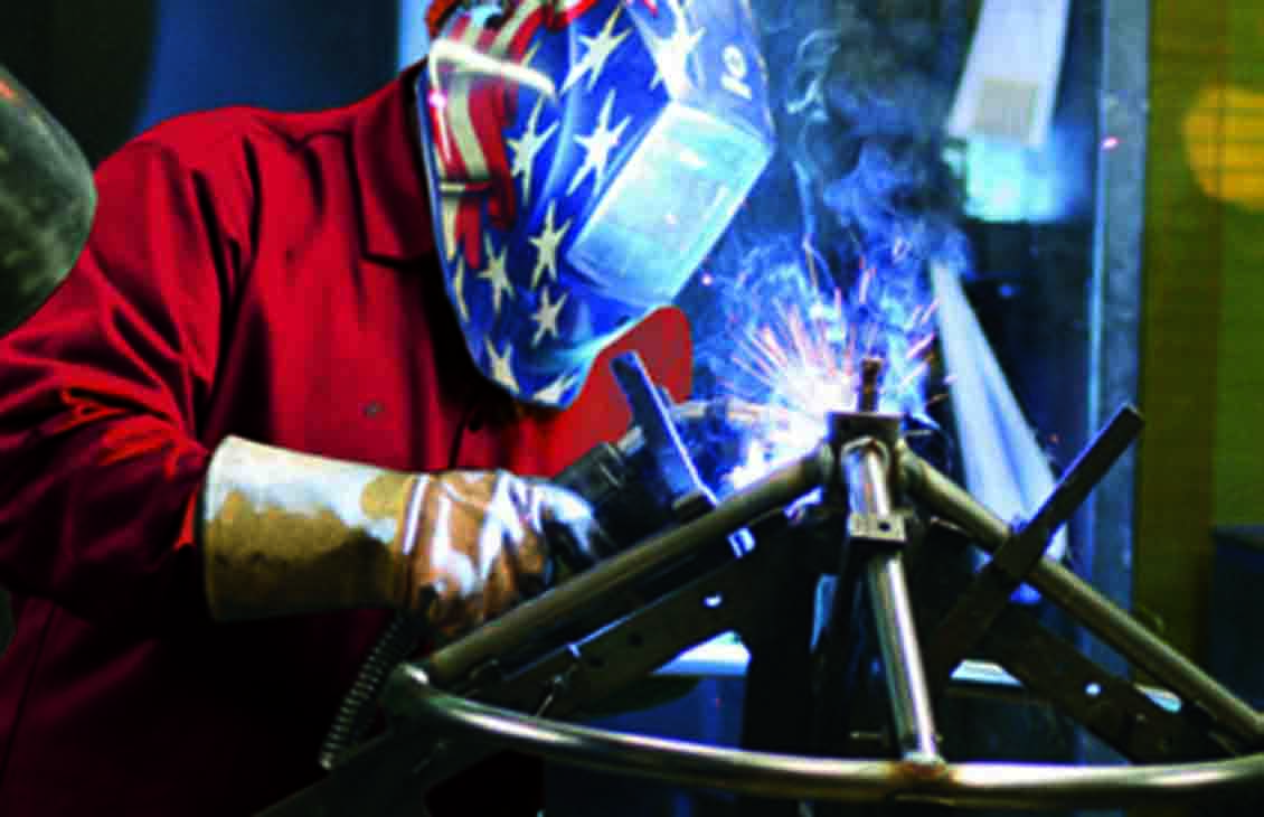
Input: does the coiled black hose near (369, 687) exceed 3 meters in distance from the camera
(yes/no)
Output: No
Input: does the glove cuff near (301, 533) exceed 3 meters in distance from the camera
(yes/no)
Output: No
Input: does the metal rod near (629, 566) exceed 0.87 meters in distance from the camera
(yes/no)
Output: Yes
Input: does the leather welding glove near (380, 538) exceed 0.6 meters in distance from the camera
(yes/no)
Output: Yes
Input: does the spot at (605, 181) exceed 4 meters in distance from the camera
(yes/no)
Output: No
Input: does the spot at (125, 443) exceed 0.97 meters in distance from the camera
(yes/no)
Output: Yes
